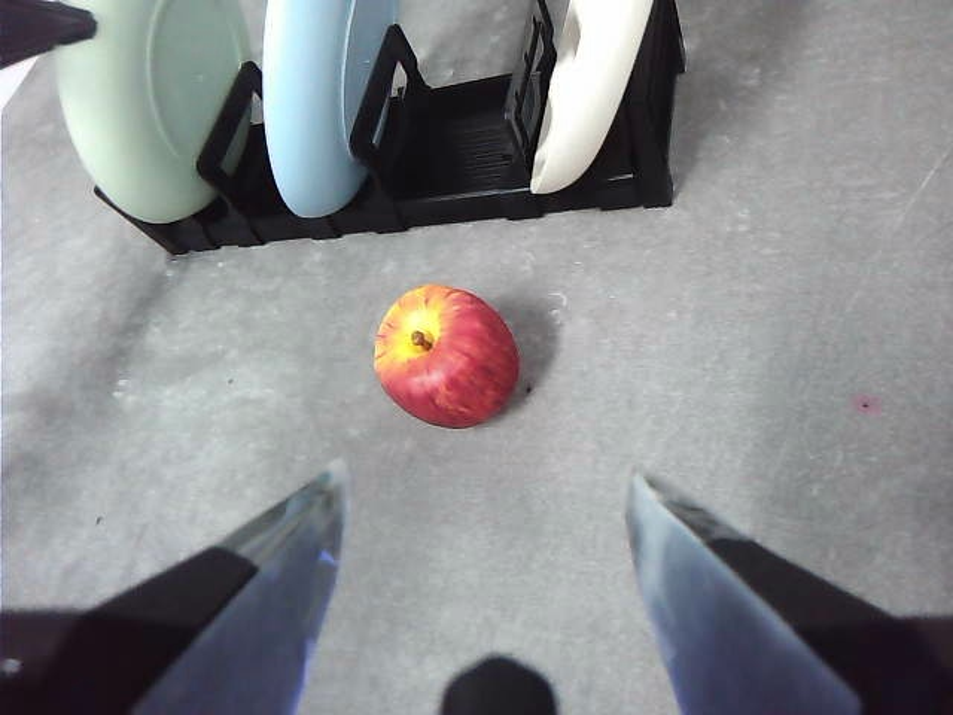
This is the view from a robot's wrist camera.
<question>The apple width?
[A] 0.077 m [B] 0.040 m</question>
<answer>A</answer>
